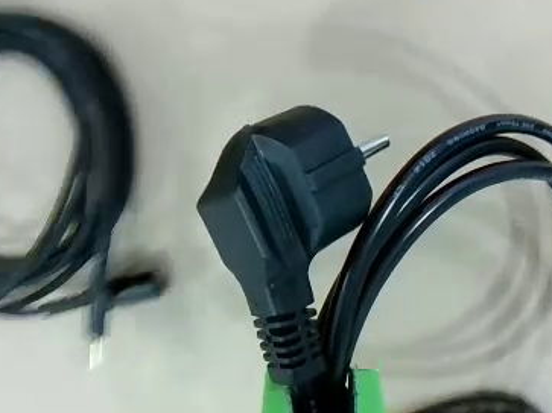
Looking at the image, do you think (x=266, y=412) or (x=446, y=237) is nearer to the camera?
(x=266, y=412)

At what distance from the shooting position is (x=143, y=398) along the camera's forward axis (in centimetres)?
25.1

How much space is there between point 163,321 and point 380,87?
14.0 cm

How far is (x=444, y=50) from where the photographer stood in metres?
0.220

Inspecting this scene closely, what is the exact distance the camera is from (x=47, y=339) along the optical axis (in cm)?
24.7

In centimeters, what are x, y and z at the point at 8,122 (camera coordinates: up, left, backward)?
(4.0, 12.1, -22.9)

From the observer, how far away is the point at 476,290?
0.782 ft

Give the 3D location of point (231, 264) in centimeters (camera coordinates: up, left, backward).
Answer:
(-1.4, 1.1, -13.0)

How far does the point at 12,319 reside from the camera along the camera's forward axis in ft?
0.806

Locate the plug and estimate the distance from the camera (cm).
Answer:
[283, 202], 12.3 cm

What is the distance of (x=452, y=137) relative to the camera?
0.142 m

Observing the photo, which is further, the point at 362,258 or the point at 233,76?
the point at 233,76

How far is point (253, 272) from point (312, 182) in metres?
0.025

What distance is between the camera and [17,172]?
23.3 centimetres

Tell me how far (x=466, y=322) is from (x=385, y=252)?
12.4 cm

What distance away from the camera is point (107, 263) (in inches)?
9.40

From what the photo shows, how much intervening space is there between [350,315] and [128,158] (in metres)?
0.131

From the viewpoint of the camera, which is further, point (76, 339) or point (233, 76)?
point (76, 339)
